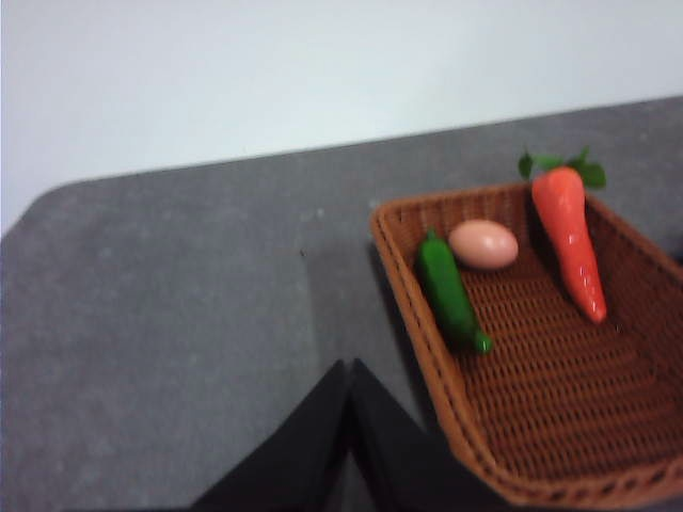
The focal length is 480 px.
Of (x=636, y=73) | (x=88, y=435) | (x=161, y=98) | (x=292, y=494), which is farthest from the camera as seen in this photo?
(x=636, y=73)

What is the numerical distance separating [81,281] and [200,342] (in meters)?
0.182

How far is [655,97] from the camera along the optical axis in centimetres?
80.2

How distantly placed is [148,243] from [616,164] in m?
0.576

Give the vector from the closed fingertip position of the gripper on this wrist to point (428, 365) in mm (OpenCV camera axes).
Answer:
(45, 34, 160)

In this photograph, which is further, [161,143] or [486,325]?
[161,143]

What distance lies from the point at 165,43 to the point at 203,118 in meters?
0.107

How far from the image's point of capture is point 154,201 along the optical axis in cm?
64.5

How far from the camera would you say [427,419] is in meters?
0.328

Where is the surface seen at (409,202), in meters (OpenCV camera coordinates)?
(0.055, -0.051, 0.449)

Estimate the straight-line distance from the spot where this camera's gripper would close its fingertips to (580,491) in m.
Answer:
0.154

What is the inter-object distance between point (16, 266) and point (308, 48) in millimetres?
454

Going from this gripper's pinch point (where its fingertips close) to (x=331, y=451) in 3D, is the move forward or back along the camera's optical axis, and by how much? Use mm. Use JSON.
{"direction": "back", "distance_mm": 33}

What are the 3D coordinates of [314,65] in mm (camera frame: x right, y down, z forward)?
(-50, -271, 688)

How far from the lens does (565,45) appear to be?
73.2cm

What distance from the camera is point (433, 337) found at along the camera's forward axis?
306 millimetres

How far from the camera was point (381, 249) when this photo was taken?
15.23 inches

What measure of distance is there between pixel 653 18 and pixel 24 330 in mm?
915

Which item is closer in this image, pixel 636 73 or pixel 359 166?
pixel 359 166

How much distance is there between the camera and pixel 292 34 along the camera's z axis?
2.174ft

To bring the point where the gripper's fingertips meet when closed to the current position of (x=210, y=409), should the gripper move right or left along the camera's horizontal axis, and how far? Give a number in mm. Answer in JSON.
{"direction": "left", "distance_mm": 102}

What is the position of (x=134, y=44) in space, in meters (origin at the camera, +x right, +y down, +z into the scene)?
(-0.281, -0.279, 0.639)

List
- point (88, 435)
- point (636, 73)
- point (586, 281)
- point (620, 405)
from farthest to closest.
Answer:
1. point (636, 73)
2. point (586, 281)
3. point (88, 435)
4. point (620, 405)

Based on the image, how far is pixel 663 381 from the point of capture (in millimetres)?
323

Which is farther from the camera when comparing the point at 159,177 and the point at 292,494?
the point at 159,177

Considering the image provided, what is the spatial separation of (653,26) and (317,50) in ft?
1.689

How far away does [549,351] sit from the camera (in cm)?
35.3
